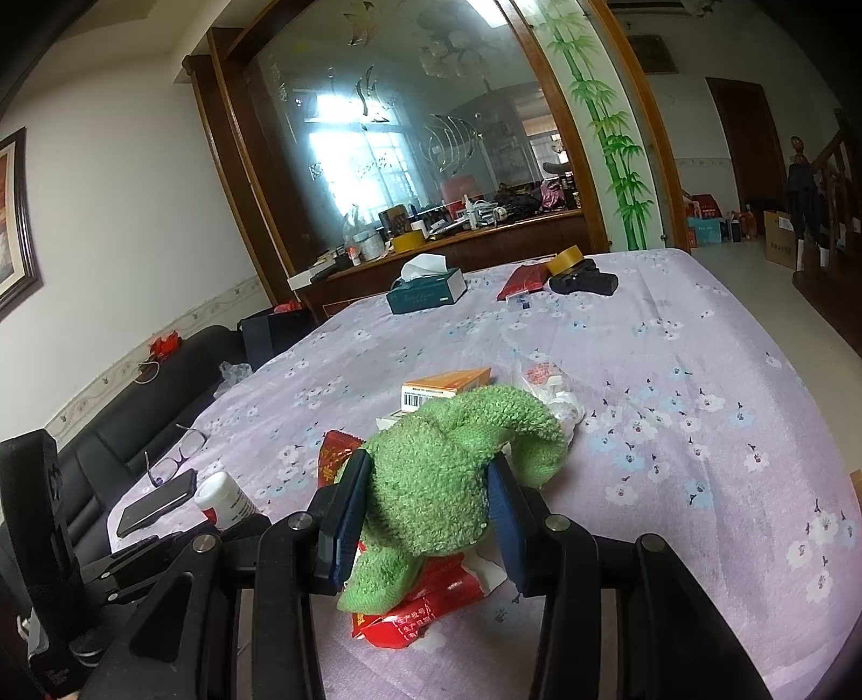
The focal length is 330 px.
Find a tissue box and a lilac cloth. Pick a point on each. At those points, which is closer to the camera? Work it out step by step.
Tissue box: at (435, 290), depth: about 63.0 cm
Lilac cloth: at (704, 443), depth: about 16.6 cm
Comparison: 16.6 < 63.0
Closer to the camera: lilac cloth
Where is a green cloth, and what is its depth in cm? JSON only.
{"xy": [426, 489], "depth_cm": 10.2}
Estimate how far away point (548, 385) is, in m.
0.240
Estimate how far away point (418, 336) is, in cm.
54.3
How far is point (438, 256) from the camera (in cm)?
62.3
